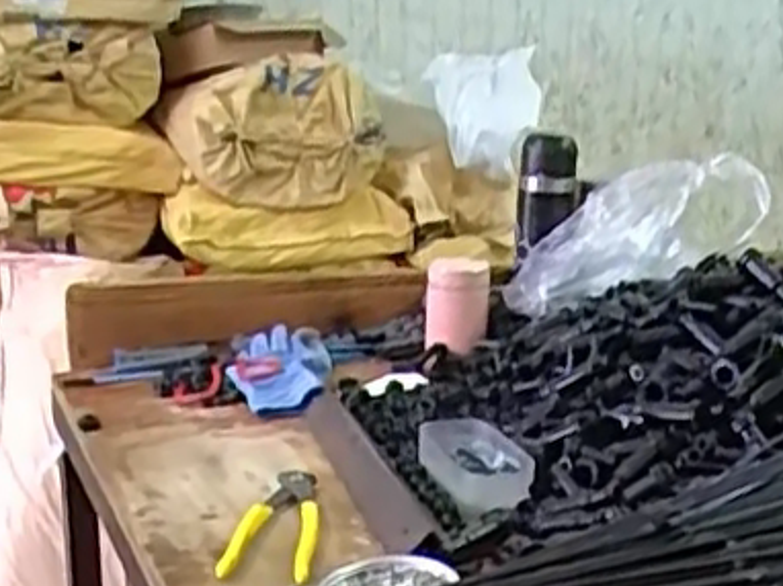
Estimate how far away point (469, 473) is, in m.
0.953
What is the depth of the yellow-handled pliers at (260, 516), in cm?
87.4
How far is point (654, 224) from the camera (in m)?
1.214
